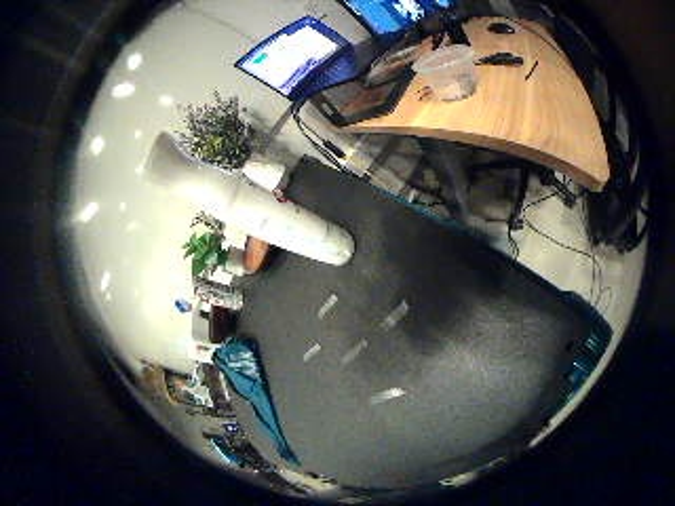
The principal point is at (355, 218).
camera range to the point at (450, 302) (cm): 11.7
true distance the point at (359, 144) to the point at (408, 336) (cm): 74.8
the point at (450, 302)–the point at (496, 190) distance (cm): 99.2
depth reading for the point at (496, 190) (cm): 74.6
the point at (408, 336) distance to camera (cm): 12.5
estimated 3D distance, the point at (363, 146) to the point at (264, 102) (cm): 47.6
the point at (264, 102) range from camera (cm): 44.6
